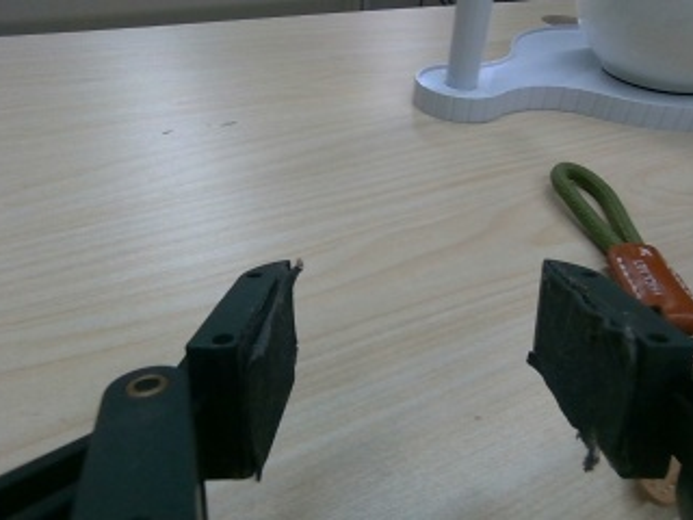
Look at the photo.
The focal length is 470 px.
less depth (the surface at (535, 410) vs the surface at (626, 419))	the surface at (626, 419)
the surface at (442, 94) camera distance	10 inches
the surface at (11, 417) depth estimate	5 inches
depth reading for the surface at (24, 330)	6 inches
